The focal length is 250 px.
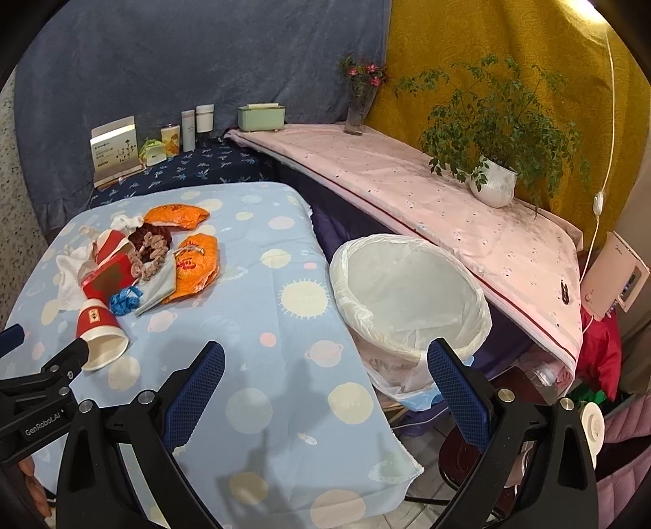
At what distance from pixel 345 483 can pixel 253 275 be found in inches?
11.20

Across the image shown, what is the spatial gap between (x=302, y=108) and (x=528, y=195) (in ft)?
3.689

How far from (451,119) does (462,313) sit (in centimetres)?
56.1

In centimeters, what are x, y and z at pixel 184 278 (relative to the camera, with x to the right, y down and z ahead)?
(-19.2, 0.6, 29.9)

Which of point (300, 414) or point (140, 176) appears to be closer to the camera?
point (300, 414)

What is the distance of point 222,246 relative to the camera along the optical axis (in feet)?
1.273

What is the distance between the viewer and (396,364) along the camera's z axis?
283 millimetres

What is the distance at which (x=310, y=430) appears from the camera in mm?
203

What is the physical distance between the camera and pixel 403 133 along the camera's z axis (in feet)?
3.566

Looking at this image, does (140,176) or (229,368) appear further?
(140,176)

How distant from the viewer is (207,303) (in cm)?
29.9

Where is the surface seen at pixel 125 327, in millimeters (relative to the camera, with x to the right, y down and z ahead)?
(-263, 71, 245)

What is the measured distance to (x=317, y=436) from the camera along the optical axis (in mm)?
199

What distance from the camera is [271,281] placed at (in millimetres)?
343

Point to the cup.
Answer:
(100, 334)

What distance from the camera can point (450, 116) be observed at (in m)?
0.545

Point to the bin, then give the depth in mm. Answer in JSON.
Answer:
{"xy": [407, 293], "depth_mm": 497}

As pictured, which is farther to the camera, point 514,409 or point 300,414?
point 300,414

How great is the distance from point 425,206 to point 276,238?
0.343 metres
